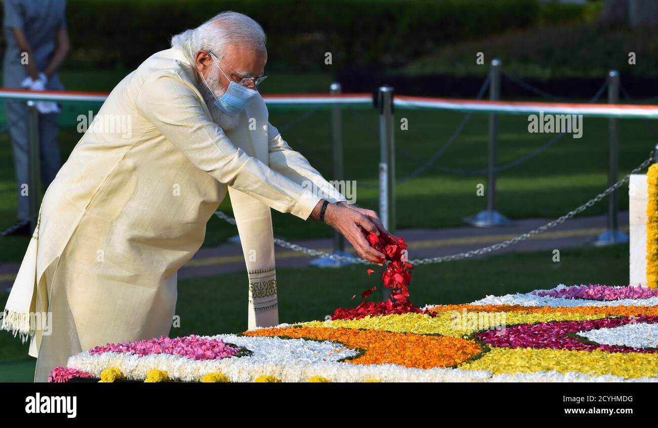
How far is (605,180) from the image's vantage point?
12773 mm

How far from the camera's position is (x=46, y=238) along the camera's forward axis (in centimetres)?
378

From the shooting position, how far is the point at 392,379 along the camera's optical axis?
9.59ft

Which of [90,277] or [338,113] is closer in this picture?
[90,277]

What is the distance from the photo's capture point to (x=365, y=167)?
14.4m

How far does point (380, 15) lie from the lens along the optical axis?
30750 mm

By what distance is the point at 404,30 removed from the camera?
3075 cm

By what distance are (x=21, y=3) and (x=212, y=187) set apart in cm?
594

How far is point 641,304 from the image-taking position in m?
4.24

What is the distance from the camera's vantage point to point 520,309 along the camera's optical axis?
410 cm

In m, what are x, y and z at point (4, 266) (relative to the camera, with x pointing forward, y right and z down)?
(8.12, -2.63, 0.42)

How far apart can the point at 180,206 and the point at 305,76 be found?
2479cm

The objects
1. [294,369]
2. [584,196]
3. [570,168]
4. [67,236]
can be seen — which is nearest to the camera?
[294,369]

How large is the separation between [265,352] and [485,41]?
80.6 feet

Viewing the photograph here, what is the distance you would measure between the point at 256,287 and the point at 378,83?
18301mm

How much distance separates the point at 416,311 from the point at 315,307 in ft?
9.67

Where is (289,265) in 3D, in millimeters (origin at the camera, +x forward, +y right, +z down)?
(8438, -334, 436)

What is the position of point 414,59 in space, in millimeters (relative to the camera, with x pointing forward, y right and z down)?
(30609, 2602, -4718)

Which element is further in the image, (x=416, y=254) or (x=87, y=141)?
(x=416, y=254)

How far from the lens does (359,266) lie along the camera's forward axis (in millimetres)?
8242

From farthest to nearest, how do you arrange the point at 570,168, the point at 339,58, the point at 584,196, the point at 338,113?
the point at 339,58 > the point at 570,168 > the point at 584,196 > the point at 338,113

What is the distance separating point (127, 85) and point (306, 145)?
1240 cm

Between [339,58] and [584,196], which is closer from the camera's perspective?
[584,196]
